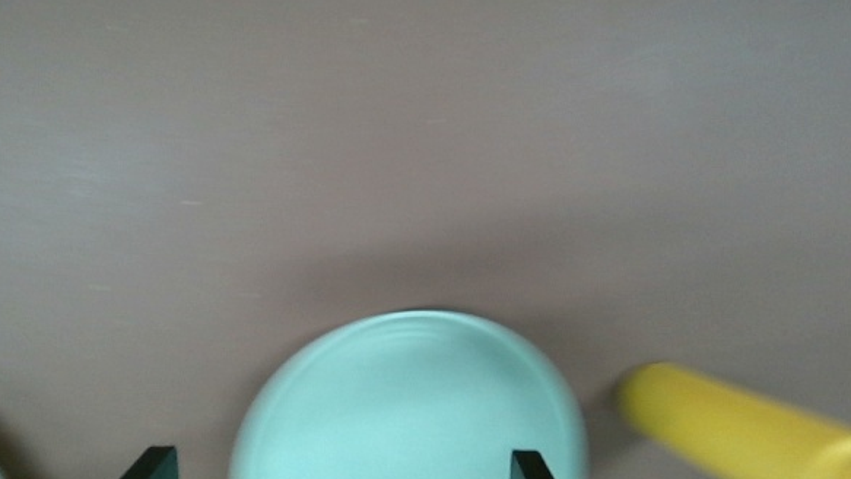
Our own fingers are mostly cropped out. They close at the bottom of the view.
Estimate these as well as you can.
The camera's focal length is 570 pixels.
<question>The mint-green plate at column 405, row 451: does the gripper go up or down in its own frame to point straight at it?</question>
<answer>Down.</answer>
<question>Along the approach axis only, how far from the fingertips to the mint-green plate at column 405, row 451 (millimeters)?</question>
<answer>Approximately 174 millimeters.</answer>
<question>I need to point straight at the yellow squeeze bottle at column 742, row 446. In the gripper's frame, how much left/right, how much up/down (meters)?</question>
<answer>0.180 meters right, 0.042 meters down.</answer>
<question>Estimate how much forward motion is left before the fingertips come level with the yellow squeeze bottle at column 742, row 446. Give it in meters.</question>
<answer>Approximately 0.097 meters.</answer>
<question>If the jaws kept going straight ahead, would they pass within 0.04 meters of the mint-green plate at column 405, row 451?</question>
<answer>No.</answer>
